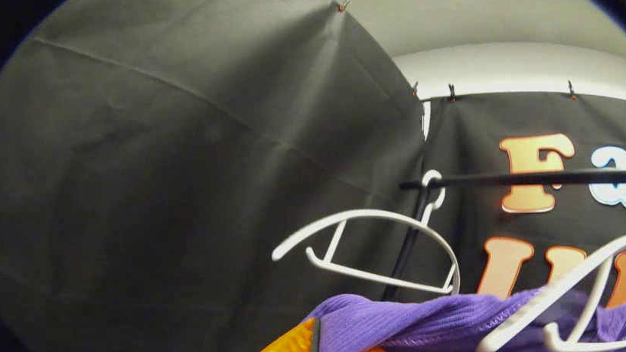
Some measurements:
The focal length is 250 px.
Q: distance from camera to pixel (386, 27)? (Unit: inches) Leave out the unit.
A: 73.2
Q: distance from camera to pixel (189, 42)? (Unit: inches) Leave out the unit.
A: 13.5
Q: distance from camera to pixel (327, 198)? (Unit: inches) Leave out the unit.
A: 22.5
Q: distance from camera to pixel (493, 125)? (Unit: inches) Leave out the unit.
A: 29.8
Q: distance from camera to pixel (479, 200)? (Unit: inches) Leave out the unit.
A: 26.8
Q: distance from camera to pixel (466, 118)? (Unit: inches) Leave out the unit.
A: 34.3
